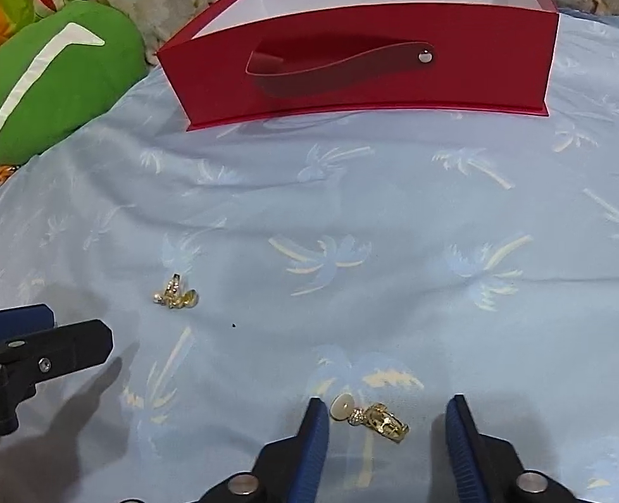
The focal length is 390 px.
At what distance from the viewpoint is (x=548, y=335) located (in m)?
0.127

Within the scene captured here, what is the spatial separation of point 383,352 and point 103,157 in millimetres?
389

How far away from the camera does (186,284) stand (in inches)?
7.71

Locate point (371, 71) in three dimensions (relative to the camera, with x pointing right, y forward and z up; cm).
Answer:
(4.0, 26.8, 13.5)

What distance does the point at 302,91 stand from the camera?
0.281 metres

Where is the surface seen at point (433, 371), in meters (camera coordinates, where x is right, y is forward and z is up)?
(0.044, 0.130, -0.042)

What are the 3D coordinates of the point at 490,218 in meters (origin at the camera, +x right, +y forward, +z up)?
(0.090, 0.183, 0.019)

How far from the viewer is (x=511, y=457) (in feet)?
0.240

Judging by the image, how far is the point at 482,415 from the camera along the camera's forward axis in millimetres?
113

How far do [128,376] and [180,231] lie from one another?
0.321ft

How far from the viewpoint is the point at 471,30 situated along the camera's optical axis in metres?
0.230

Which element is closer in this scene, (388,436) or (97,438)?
(388,436)

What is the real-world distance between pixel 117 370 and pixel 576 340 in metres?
0.202

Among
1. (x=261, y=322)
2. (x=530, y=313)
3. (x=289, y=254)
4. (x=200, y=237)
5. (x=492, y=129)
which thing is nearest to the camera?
(x=530, y=313)

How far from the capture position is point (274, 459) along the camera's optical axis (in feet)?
0.280

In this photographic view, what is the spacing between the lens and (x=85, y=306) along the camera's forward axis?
20.8cm

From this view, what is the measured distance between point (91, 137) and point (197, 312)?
0.427 meters

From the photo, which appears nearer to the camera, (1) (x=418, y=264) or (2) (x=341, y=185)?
(1) (x=418, y=264)

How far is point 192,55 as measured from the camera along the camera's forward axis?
0.299 metres

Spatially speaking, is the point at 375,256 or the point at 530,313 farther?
the point at 375,256

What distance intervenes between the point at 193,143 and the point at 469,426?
31.8 centimetres

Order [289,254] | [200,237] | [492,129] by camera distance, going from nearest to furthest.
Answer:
[289,254]
[200,237]
[492,129]

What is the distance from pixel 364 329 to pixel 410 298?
0.023 meters
